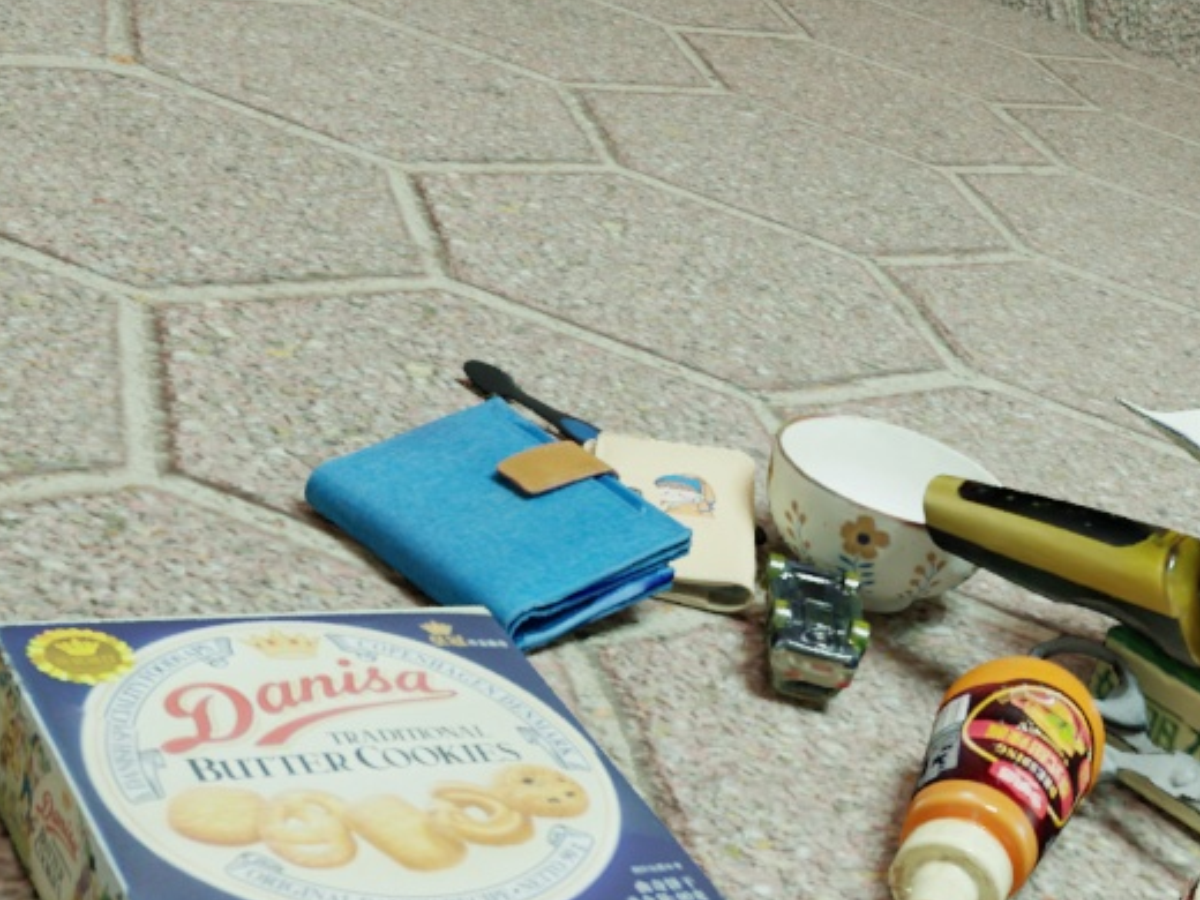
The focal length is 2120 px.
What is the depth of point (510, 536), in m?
0.86
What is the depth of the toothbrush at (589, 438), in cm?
101.8
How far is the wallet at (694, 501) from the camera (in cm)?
94.8
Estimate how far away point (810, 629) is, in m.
0.87
